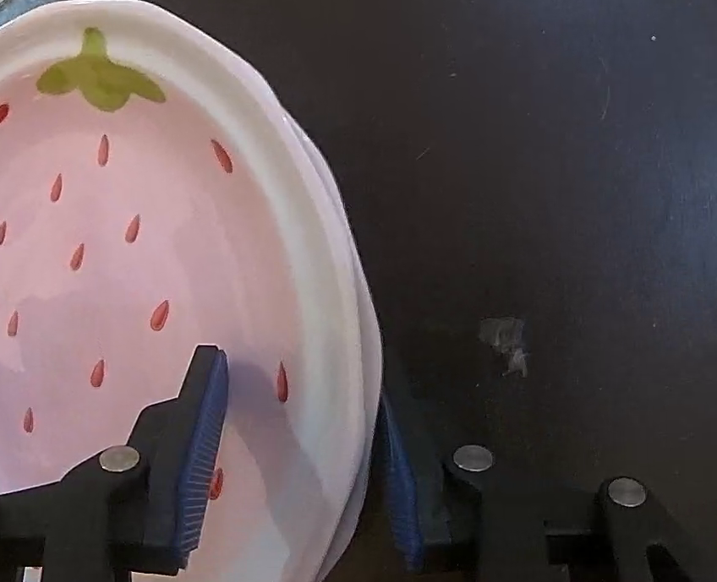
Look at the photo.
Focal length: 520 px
| the point at column 178, row 211 distance to camera | 128 mm |
| the point at column 304, row 375 vs the point at column 51, row 165 closest | the point at column 304, row 375 |
| Distance (the point at column 304, row 375, the point at column 152, row 225) | 63 mm |
| measured depth of the point at column 113, row 133 | 131 mm |
| the point at column 271, row 578 distance to camera | 100 mm |
| Euclidean distance the point at column 51, row 165 to the point at column 113, row 133 | 28 mm |
